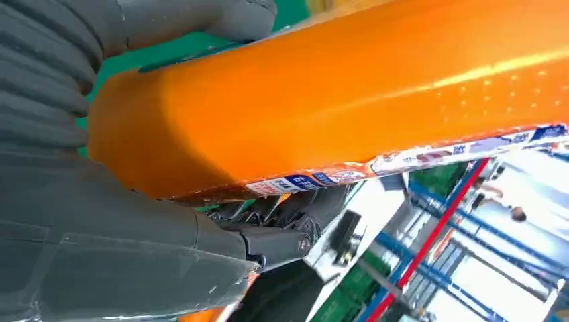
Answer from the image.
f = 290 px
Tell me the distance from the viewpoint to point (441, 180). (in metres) 2.403m
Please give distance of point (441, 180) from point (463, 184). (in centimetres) 16.6cm
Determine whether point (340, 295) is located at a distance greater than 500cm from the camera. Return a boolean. False
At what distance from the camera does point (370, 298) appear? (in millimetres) 2207mm
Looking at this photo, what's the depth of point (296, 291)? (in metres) 0.612m
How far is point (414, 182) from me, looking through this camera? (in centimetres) 246.8cm
